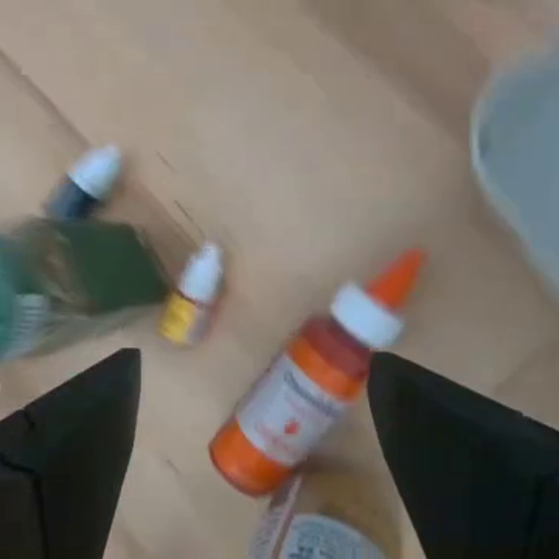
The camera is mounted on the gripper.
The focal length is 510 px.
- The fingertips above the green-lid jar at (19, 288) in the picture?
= no
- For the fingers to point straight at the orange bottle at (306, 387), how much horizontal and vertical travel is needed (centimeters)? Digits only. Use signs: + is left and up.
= [-2.4, -5.2]
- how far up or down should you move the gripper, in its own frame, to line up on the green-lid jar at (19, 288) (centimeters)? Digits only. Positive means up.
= 0.1
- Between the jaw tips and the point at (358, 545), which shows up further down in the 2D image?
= the point at (358, 545)
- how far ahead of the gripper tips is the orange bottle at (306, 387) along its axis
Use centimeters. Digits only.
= 7.4
